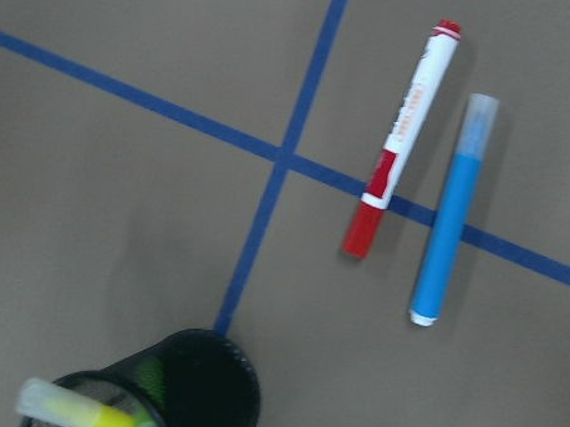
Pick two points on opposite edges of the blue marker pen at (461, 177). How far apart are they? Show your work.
Actual size ≈ 13.2 cm
Endpoints: (420, 325), (485, 96)
Apparent size = √((485 - 420)² + (325 - 96)²) = 238 px
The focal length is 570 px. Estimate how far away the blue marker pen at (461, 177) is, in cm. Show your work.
Distance from the camera = focal length × actual size / apparent size = 570 × 13.2 / 238 = 31.6 cm
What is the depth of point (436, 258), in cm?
31.8
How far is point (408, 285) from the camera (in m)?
0.333
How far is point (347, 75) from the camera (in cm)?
34.6
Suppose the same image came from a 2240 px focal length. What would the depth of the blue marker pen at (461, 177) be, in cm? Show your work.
Distance from the camera = focal length × actual size / apparent size = 2240 × 13.2 / 238 = 124.2 cm
